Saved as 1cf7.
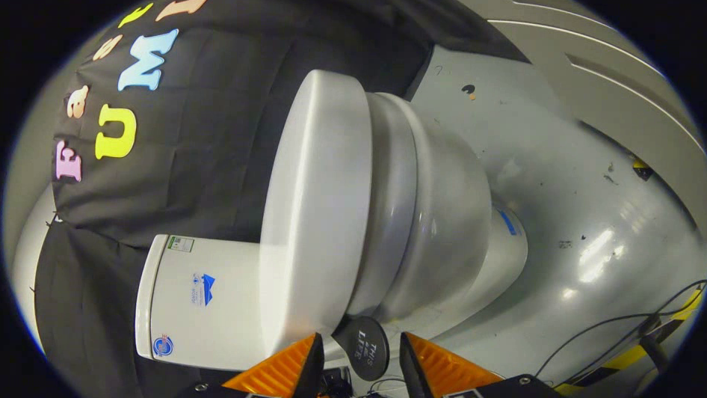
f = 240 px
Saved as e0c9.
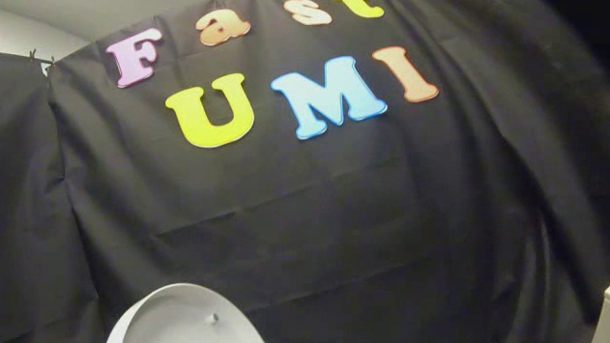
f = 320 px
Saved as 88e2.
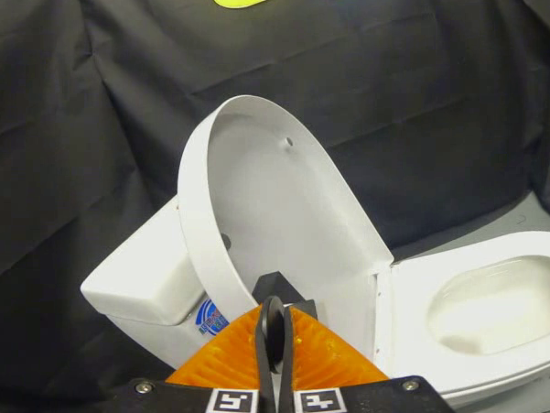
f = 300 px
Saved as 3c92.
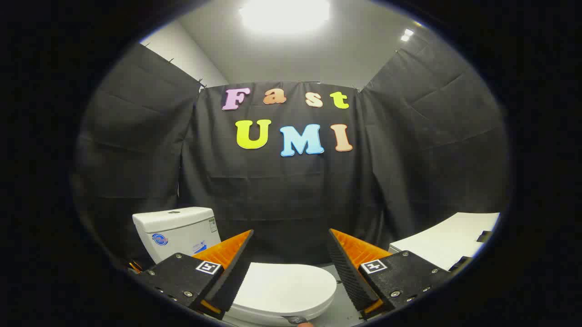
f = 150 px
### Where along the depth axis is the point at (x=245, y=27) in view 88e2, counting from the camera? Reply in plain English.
83.6 centimeters, roughly.

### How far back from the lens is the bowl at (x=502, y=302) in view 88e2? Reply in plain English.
It's 42.2 centimeters away.

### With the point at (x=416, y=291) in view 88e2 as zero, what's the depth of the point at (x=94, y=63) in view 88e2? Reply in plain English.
Estimated 37.0 centimeters.

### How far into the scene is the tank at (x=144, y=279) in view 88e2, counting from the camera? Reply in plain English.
The camera is 18.6 centimeters from the tank at (x=144, y=279) in view 88e2.

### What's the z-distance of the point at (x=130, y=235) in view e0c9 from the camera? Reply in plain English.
93.1 centimeters, roughly.

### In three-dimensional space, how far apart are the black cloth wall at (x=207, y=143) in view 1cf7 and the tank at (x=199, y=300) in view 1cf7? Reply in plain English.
76.9 centimeters or so.

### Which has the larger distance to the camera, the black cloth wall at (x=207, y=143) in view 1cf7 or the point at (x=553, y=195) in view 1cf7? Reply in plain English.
the black cloth wall at (x=207, y=143) in view 1cf7

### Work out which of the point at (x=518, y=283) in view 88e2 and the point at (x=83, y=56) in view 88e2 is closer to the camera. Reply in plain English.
The closer one is the point at (x=518, y=283) in view 88e2.

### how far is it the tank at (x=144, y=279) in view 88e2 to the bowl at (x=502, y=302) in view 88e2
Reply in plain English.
Straight line: 59.2 centimeters.

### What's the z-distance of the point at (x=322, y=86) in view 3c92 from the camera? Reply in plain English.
Looks like 145.6 centimeters.

